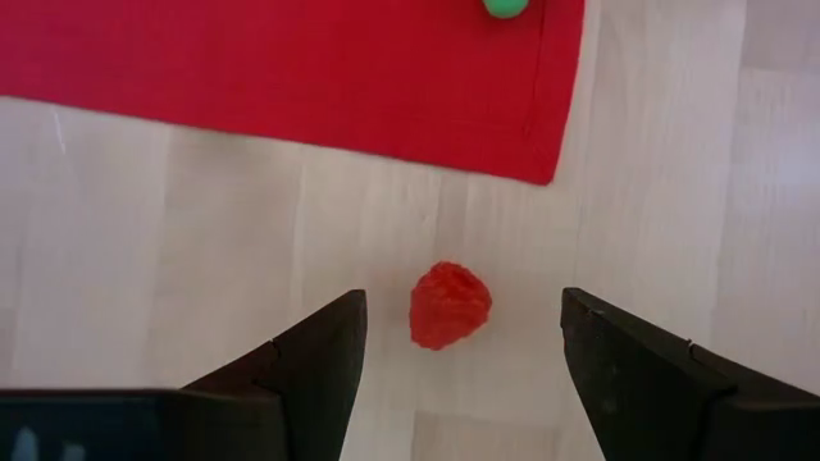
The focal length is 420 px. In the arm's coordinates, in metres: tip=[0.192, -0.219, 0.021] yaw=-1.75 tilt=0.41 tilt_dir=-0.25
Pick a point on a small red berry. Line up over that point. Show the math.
Small red berry: pixel (450, 305)
Where the gripper would land: (451, 306)
Offset right in the picture ≈ 0.000 m
Offset up in the picture ≈ 0.000 m
Picture right, in the arm's axes = (cos(yaw), sin(yaw)) = (cos(-1.75), sin(-1.75)) = (-0.178, -0.984)
Picture up, in the arm's axes = (-sin(yaw), cos(yaw)) = (0.984, -0.178)
Move = offset right * picture right + offset up * picture up = 0.000 * (-0.178, -0.984) + 0.000 * (0.984, -0.178) = (0.000, 0.000) m
Goal = tip + move = (0.192, -0.219) + (0.000, 0.000) = (0.192, -0.219) m
Distance to move = sqrt(0.000^2 + 0.000^2) = 0.000 m
Lined up to begin with (within 0.02 m)? 0.000 < 0.02, so yes
